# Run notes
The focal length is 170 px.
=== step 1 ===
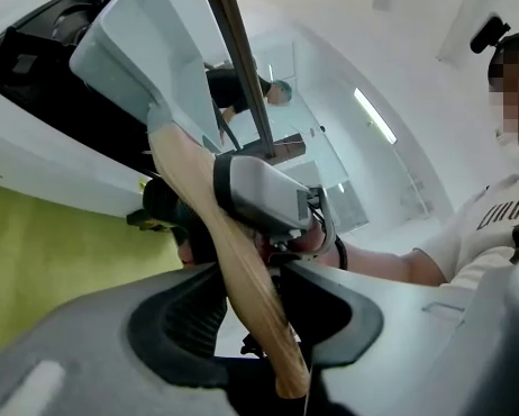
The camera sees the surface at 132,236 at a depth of 0.17m.
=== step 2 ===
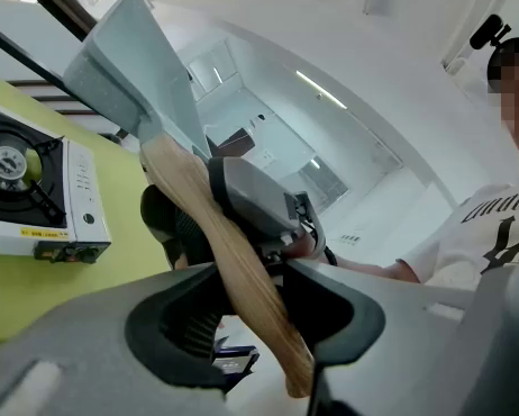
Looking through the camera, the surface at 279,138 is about 3.37m away.
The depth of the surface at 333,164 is 3.13m.
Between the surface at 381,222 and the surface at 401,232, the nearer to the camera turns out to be the surface at 401,232.
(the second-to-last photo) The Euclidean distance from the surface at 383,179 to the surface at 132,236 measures 3.76m.
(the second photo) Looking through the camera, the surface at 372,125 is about 1.26m away.
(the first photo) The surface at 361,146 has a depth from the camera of 2.95m.
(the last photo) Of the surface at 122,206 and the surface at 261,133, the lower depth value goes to the surface at 122,206.
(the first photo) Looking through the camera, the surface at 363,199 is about 3.06m away.
